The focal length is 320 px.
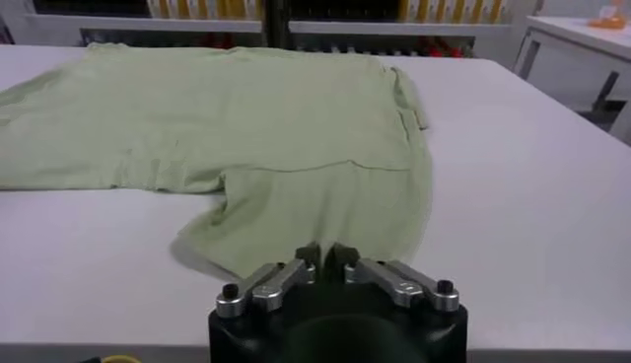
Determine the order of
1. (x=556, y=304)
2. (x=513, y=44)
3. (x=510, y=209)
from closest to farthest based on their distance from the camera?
(x=556, y=304), (x=510, y=209), (x=513, y=44)

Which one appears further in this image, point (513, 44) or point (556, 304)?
point (513, 44)

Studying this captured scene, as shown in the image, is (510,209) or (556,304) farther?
(510,209)

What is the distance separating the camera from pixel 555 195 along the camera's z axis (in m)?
0.40

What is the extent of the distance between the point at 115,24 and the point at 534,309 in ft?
5.06

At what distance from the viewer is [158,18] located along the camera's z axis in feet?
4.07

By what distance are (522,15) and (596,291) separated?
1.31 metres

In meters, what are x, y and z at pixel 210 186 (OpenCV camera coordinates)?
(-0.121, 0.004, 0.360)

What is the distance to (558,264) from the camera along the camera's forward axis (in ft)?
1.04

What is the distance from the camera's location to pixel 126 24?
1240 mm

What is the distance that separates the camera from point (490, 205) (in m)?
0.38

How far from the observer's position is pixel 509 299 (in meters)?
0.28

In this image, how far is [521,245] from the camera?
0.33 m

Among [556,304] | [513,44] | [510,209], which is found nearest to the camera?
[556,304]

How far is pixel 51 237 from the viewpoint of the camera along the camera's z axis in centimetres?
30.5

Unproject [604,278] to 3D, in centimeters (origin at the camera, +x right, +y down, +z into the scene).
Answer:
(27.3, 9.1, 30.6)

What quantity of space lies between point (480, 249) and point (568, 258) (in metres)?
0.09

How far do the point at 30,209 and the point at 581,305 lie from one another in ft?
1.76

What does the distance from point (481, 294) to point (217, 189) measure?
0.937 feet

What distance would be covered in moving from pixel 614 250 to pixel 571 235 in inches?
1.55

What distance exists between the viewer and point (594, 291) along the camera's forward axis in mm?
294

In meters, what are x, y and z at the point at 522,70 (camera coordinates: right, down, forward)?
(0.765, -0.423, 1.206)
